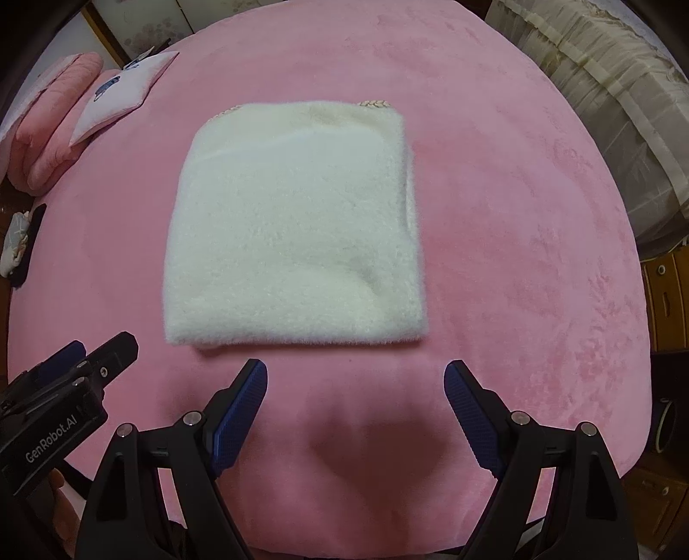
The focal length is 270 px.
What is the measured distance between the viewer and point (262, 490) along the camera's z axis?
0.283 m

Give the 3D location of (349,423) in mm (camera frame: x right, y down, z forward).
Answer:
(1, 168, 302)

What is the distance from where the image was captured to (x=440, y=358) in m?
0.313

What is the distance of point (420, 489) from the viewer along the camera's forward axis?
275 millimetres

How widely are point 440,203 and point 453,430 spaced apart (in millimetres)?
319

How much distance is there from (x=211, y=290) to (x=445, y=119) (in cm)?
47.7

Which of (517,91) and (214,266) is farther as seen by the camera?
(517,91)

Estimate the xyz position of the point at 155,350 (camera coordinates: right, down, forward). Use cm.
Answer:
(-30.8, 9.9, 33.3)

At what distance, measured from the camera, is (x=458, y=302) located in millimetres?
330

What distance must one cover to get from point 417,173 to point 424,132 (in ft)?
0.320

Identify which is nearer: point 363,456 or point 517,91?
point 363,456

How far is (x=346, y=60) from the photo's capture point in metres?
0.454

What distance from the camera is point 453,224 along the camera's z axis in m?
0.353

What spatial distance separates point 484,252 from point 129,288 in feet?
1.948

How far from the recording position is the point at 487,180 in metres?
0.367

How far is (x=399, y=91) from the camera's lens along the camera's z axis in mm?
419
